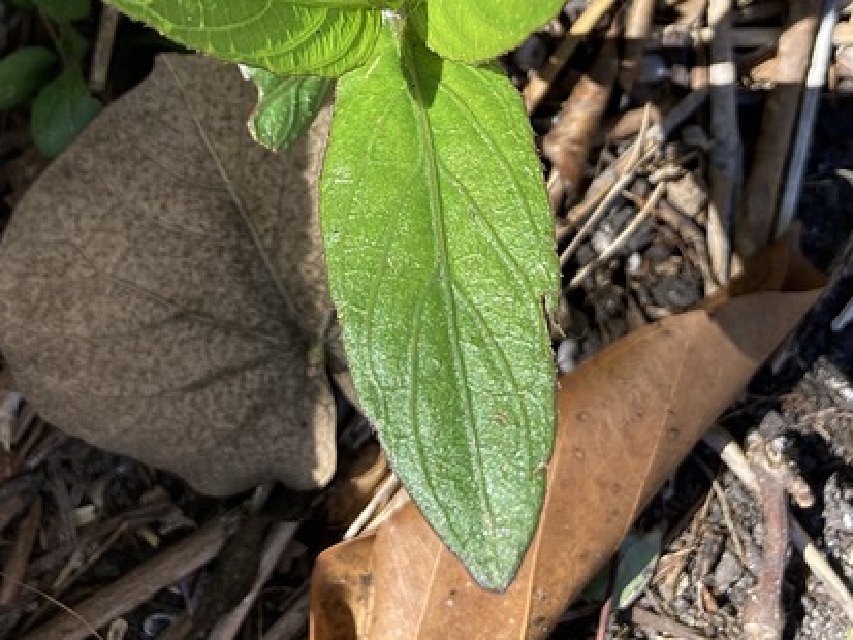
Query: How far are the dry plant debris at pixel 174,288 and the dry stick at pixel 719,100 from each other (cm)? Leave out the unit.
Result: 8.1
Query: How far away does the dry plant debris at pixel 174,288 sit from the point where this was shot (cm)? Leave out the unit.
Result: 29.8
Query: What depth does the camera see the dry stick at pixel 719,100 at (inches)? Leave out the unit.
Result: 12.0
